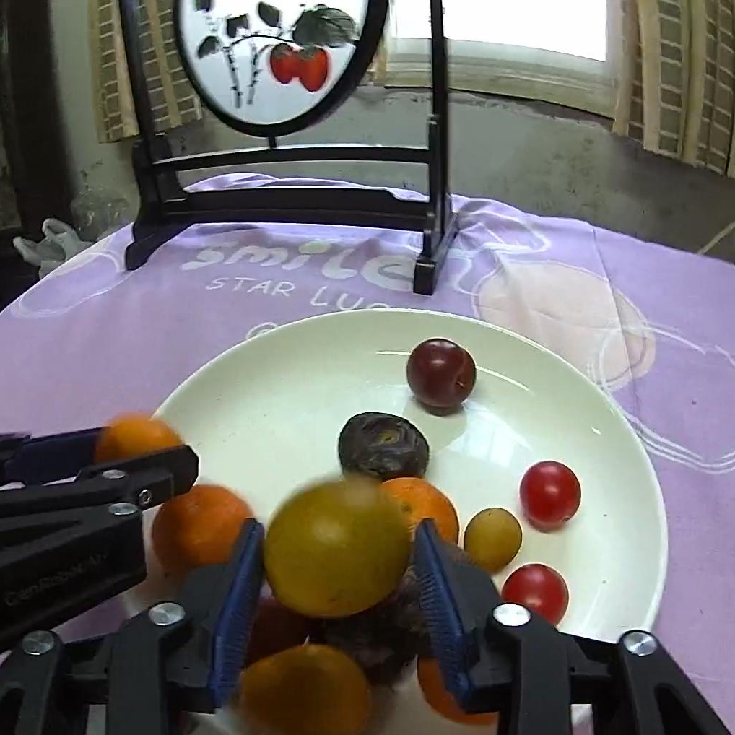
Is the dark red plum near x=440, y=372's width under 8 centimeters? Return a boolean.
true

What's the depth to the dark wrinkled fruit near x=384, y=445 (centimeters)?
20.4

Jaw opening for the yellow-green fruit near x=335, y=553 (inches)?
1.5

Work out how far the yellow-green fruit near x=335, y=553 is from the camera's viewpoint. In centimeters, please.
9.6

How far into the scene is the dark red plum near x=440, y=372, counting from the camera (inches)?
9.2

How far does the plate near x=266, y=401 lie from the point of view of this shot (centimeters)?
25.8

